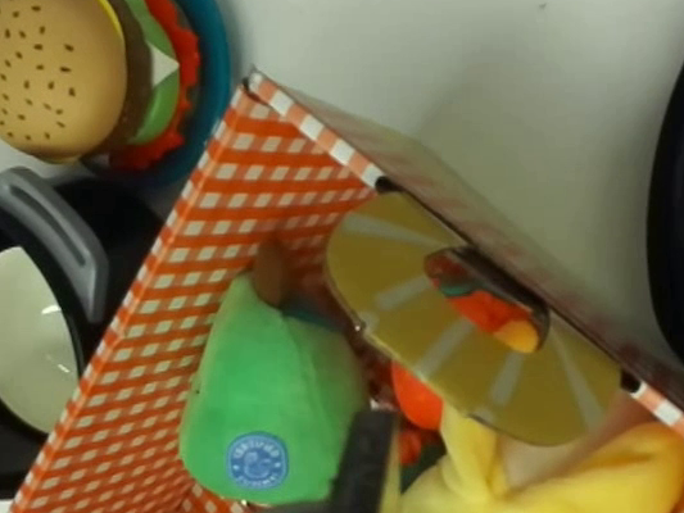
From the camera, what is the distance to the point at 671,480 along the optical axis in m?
0.255

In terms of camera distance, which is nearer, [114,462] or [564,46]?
[564,46]

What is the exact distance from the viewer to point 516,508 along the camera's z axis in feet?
0.879

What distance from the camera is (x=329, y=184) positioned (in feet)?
1.041

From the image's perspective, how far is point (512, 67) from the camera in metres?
0.326

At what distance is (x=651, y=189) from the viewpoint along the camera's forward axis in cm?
28.4

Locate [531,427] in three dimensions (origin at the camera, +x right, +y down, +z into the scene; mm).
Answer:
(43, 38, 206)

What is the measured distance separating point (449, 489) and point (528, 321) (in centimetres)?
7.6

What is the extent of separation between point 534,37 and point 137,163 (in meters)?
0.161

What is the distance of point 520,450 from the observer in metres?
0.272

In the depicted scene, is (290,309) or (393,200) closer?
(393,200)

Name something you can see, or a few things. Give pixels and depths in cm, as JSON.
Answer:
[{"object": "toy burger", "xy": [44, 62], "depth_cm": 33.5}, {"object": "green toy", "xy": [270, 403], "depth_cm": 29.7}]

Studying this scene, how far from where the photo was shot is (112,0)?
1.139ft

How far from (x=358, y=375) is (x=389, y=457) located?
0.174 meters

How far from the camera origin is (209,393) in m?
0.308

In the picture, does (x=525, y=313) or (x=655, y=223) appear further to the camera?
(x=655, y=223)

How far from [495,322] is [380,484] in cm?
10.4

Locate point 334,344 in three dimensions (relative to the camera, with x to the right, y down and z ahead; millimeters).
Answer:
(-2, 28, 301)
